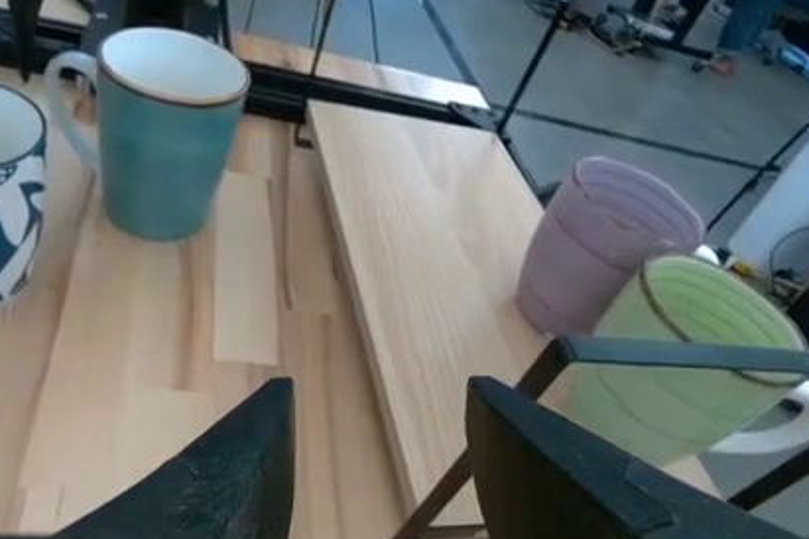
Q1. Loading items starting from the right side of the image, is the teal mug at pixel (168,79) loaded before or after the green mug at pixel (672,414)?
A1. after

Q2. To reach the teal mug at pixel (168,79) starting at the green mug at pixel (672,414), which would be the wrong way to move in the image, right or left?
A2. right

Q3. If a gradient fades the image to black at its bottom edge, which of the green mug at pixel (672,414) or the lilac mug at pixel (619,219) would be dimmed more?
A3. the green mug

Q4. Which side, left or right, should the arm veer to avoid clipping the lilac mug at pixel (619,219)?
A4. left

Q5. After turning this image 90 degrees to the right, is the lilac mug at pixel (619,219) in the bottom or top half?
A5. bottom

